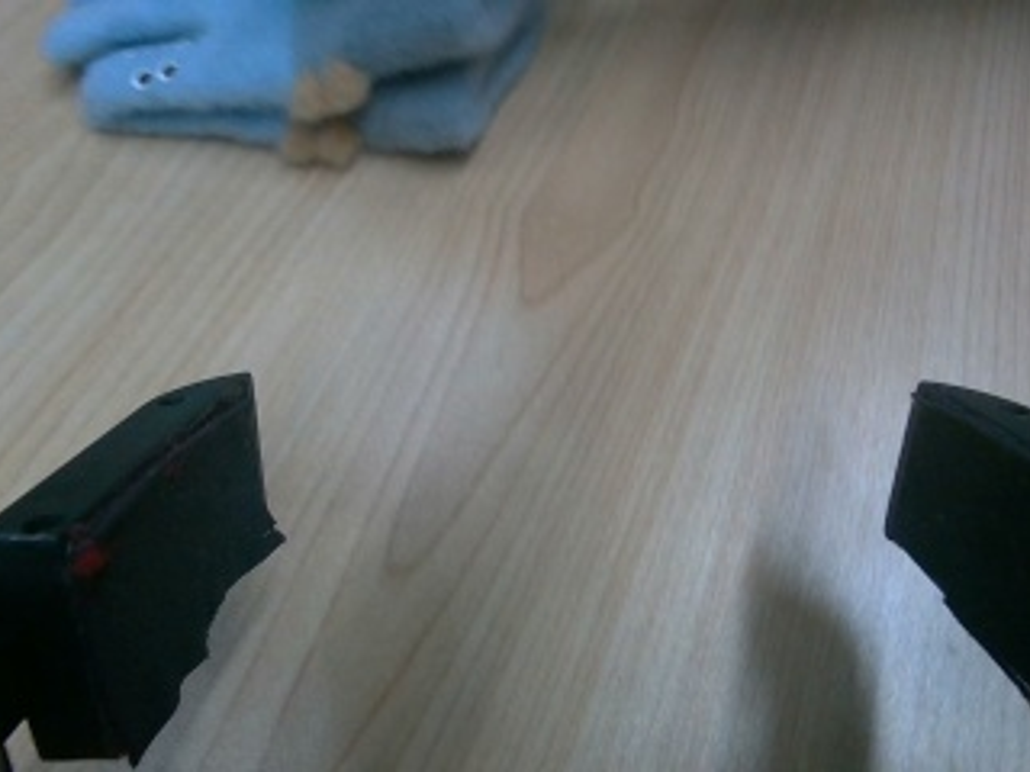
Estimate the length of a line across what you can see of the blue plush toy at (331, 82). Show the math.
Real size ≈ 10.7 cm
Edges: (82, 82), (513, 82)
Size in the image = 513 - 82 = 431 px
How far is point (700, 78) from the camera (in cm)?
17.6
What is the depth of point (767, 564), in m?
0.11
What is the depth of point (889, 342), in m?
0.13
